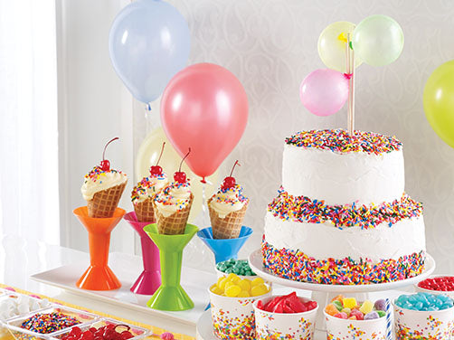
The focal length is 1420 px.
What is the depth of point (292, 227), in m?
1.893
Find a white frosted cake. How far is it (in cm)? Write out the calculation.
Location: (344, 211)
Endpoints: (304, 133), (378, 281)
Apparent span = √((378 − 304)² + (281 − 133)²) = 165 px
Actual span ≈ 21.9 cm
Distance = focal length × actual span / apparent span = 1420 × 21.9 / 165 = 188.5 cm
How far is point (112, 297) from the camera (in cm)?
229.0
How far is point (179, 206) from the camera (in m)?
2.148
